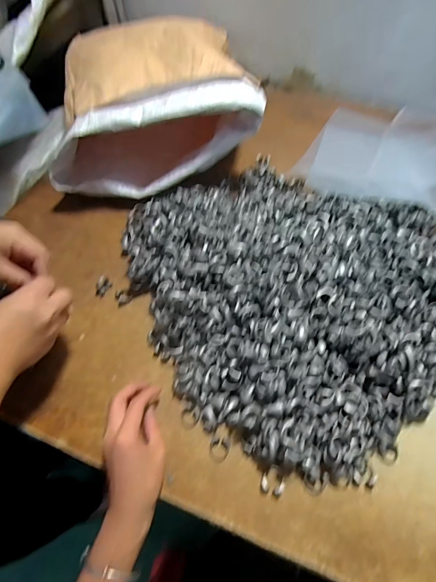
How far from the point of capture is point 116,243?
530 millimetres

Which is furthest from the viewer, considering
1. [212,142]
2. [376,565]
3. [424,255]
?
[212,142]

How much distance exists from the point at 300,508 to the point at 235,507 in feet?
0.226

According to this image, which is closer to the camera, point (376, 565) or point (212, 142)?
point (376, 565)

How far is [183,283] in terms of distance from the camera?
443 millimetres

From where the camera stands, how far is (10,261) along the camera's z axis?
39.1 cm

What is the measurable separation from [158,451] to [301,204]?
375mm

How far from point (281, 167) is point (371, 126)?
0.599ft

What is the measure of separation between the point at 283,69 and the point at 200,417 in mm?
718

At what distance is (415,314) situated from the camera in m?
0.409

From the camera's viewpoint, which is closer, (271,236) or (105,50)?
(271,236)

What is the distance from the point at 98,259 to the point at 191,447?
0.301 metres

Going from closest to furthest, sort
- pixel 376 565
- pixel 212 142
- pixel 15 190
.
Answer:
1. pixel 376 565
2. pixel 212 142
3. pixel 15 190

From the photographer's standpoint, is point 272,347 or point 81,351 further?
point 81,351

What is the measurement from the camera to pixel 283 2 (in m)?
0.646

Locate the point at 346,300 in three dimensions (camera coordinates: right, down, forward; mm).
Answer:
(149, 12, 389)

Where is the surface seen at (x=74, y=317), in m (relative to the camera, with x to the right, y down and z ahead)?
(-0.200, 0.036, 0.467)

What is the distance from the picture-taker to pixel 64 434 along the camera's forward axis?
0.394 meters

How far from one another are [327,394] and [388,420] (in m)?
0.074

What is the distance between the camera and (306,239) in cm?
43.3

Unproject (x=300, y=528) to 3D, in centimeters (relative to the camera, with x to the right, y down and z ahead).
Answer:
(8.5, 24.4, 34.5)

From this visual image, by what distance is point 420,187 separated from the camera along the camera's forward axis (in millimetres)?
519

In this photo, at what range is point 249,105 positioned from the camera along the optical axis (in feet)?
1.527
